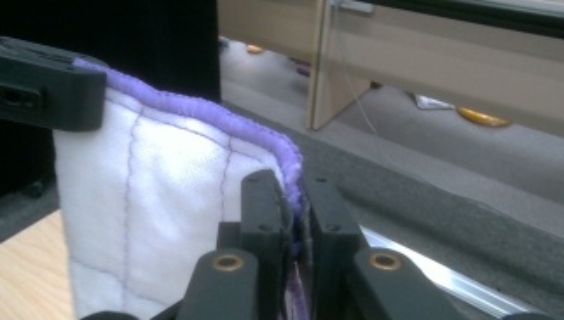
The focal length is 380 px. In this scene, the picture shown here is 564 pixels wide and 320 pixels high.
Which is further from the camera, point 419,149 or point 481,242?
point 419,149

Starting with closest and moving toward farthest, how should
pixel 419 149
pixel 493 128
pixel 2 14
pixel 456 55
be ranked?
pixel 2 14 → pixel 456 55 → pixel 419 149 → pixel 493 128

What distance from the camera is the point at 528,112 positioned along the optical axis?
1329mm

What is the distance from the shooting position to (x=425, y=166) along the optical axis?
166.0cm

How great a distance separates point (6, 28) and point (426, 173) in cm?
154.6

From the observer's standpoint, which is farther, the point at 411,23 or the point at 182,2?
the point at 411,23

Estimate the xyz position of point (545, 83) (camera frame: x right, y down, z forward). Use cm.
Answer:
(81.2, -23.6, 126.0)

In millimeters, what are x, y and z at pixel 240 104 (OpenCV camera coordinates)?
(-229, -297, 2035)

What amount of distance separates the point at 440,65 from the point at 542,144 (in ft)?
2.614

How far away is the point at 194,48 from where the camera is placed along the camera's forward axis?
1.357 metres

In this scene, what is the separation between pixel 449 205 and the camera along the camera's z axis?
4.858 feet

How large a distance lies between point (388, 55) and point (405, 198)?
21.71 inches

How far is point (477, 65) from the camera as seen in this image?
1.344m

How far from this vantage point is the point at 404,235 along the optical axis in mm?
1355

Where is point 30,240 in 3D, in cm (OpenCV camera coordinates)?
(-34.2, 10.9, 48.2)

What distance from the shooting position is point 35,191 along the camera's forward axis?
1.379 meters

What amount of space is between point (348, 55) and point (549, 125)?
2.396ft

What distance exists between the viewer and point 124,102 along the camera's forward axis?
0.137 meters

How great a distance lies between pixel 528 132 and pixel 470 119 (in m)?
0.255

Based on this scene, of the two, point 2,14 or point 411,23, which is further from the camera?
point 411,23

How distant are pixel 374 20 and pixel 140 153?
1491 millimetres

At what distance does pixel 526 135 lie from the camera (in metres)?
1.885

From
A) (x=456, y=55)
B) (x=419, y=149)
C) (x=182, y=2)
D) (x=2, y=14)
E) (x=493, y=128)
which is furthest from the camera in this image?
(x=493, y=128)
